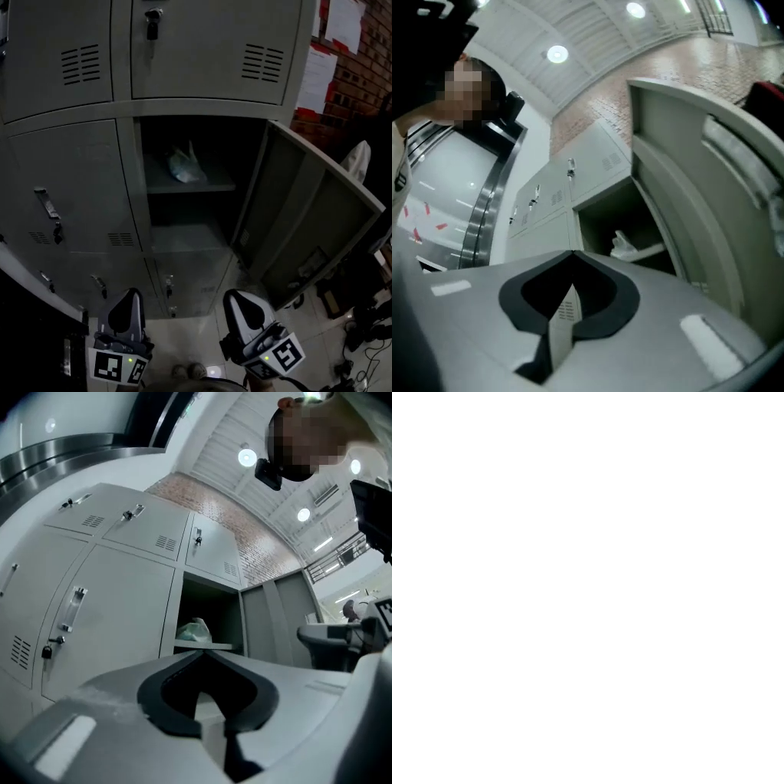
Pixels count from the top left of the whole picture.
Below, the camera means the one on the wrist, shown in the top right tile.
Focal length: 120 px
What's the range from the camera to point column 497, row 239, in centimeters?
62.0 centimeters.

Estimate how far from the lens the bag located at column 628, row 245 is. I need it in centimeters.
33.5 centimeters.

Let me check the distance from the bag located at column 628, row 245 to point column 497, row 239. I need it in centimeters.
80.2 centimeters.

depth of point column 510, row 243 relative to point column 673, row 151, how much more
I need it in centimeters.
47.3 centimeters.

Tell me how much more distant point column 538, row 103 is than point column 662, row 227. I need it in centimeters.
210.8 centimeters.

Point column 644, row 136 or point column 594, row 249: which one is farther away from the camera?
Point column 594, row 249.

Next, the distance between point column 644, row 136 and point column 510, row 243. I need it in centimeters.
84.9 centimeters.

